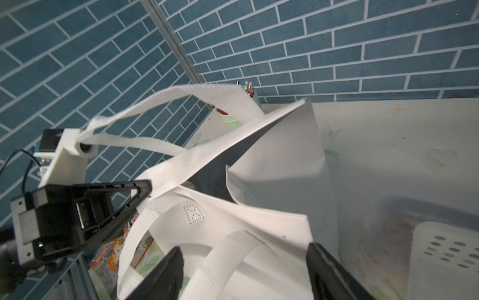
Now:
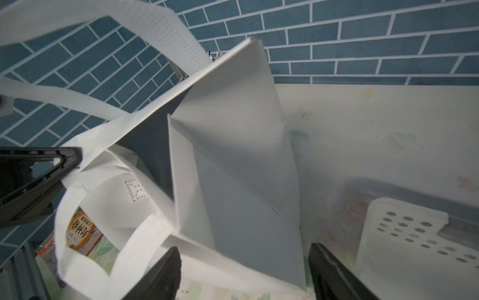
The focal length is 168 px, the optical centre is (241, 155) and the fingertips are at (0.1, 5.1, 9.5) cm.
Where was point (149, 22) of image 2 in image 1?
[222, 96]
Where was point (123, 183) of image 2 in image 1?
[182, 208]
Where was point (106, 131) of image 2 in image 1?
[172, 168]
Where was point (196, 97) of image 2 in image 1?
[250, 147]
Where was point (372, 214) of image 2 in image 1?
[418, 238]
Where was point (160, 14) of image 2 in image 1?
[231, 90]
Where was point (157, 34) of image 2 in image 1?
[225, 102]
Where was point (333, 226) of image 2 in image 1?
[373, 248]
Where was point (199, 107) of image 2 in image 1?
[252, 156]
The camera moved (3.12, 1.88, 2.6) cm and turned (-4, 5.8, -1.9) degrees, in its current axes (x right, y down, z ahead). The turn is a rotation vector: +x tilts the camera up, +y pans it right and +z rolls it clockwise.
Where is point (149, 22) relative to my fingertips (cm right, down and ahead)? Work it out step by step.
In image 1: (222, 96)
Lens distortion: small
Without the rotation = (222, 96) rotated by (4, -5.8, 1.9) degrees = (206, 80)
Parallax in y = 80 - 22 = 58 px
Pixels from centre = 80 - 155 = -75 px
Depth = (focal length * move down - pixels from centre * move ahead) / parallax = (168 * 1.88 - (-75) * 2.6) / 58 = (315.84 - (-195)) / 58 = 510.84 / 58 = 8.8 cm
Right of the camera ≈ -4.9 cm
Down from the camera ≈ -6.5 cm
Offset = (right, down, depth) - fingertips = (-4.9, -6.5, 8.8) - (0.1, 5.1, 9.5) = (-5.0, -11.6, -0.7) cm
Between the fingers? no
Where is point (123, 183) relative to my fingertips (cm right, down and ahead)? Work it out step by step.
In image 1: (182, 208)
Lens distortion: small
Without the rotation = (182, 208) rotated by (4, -5.8, 1.9) degrees = (162, 195)
Parallax in x = 162 - 123 = 39 px
Pixels from centre = 162 - 241 = -79 px
Depth = (focal length * move right - pixels from centre * move ahead) / parallax = (168 * 3.12 - (-79) * 2.6) / 39 = (524.16 - (-205.4)) / 39 = 729.56 / 39 = 18.7 cm
Right of the camera ≈ -13.2 cm
Down from the camera ≈ 2.9 cm
Offset = (right, down, depth) - fingertips = (-13.2, 2.9, 18.7) - (0.1, 5.1, 9.5) = (-13.3, -2.2, 9.2) cm
Between the fingers? no
